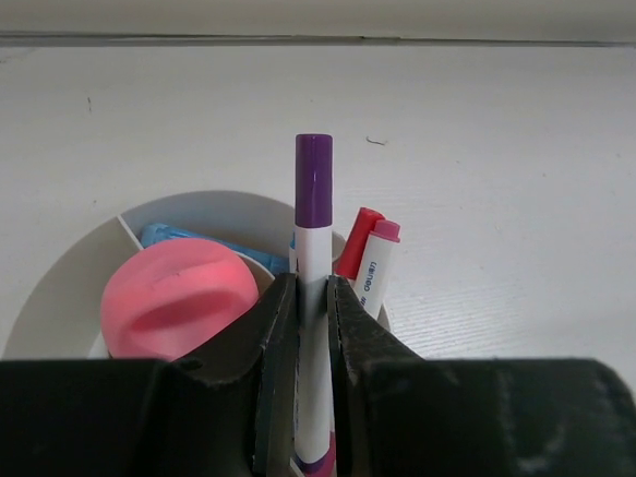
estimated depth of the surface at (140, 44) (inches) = 15
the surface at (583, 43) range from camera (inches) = 18
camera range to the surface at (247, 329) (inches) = 4
